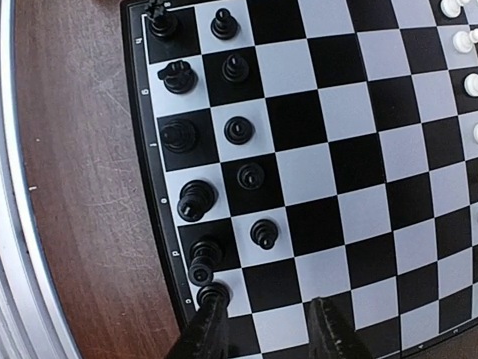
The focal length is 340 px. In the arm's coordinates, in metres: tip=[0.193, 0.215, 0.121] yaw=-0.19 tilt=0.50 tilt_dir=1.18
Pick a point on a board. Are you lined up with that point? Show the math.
Board: at (338, 110)
Where the gripper would land: (250, 242)
Offset right in the image ≈ 0.054 m
Offset up in the image ≈ 0.076 m
Image right, in the arm's axes = (cos(yaw), sin(yaw)) = (cos(-0.19), sin(-0.19)) = (0.982, -0.189)
Image up, in the arm's axes = (-sin(yaw), cos(yaw)) = (0.189, 0.982)
Move = offset right * image right + offset up * image up = 0.054 * (0.982, -0.189) + 0.076 * (0.189, 0.982) = (0.067, 0.064) m
New position = tip + move = (0.193, 0.215) + (0.067, 0.064) = (0.260, 0.279) m
Distance to move = sqrt(0.067^2 + 0.064^2) = 0.093 m
Lined up (within 0.02 m)? 0.093 >= 0.02, so no
